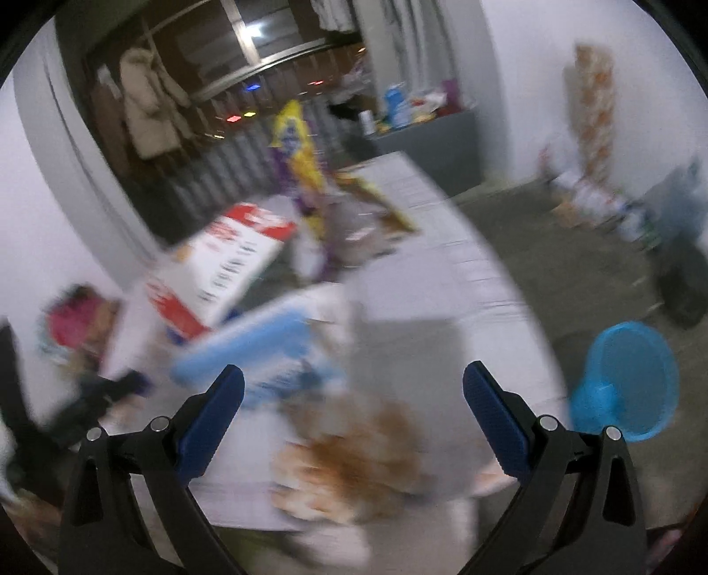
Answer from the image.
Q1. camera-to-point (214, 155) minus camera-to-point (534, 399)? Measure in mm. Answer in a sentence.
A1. Along the optical axis, point (214, 155) is offset behind point (534, 399) by 1830mm.

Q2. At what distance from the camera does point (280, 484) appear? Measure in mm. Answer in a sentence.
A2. Point (280, 484) appears at a camera distance of 164mm.

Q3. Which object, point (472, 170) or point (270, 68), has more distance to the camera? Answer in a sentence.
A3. Of the pair point (472, 170) and point (270, 68), the one farther out is point (270, 68).

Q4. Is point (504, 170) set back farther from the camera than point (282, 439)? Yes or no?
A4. yes

